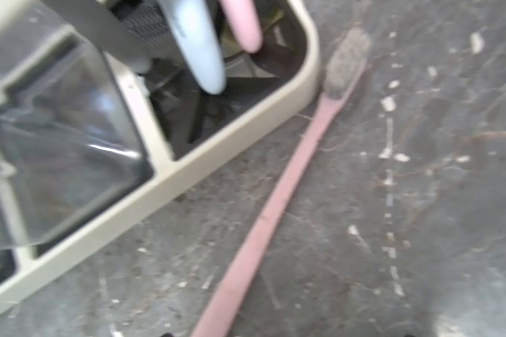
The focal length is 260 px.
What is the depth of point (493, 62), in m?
0.094
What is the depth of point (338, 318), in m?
0.102
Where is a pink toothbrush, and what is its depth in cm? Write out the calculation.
Location: (247, 36)
Edge pixels: (224, 13), (253, 3)
Apparent size = √((253 - 224)² + (13 - 3)²) = 31 px
Actual size ≈ 1.0 cm
Depth = focal length · actual size / apparent size = 260 · 1.0 / 31 = 8.4 cm
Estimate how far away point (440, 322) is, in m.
0.095
